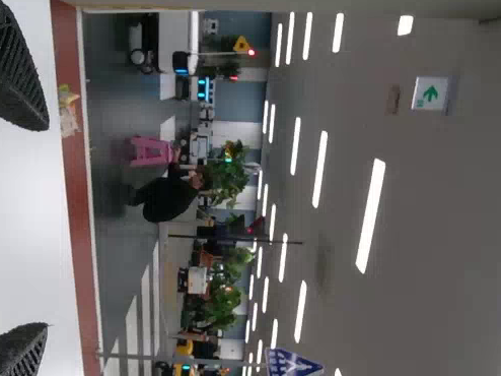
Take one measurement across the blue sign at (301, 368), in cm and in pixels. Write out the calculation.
Actual span ≈ 49.6 cm
Edges: (266, 368), (323, 368)
Span in the image = 323 - 266 = 57 px
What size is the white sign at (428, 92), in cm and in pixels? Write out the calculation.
Actual span ≈ 23.2 cm
Edges: (413, 92), (446, 94)
Span in the image = sqrt((446 - 413)^2 + (94 - 92)^2) = 33 px
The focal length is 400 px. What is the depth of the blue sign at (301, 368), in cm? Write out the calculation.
Depth = focal length * actual span / span in the image = 400 * 49.6 / 57 = 348.1 cm
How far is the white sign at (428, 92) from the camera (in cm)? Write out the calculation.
Depth = focal length * actual span / span in the image = 400 * 23.2 / 33 = 281.2 cm
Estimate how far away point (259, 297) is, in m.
11.69
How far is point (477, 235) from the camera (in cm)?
255.4
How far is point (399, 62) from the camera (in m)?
3.81
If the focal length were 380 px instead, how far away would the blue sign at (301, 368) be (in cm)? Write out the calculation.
Depth = focal length * actual span / span in the image = 380 * 49.6 / 57 = 330.7 cm
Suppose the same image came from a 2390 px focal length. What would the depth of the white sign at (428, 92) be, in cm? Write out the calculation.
Depth = focal length * actual span / span in the image = 2390 * 23.2 / 33 = 1680.2 cm
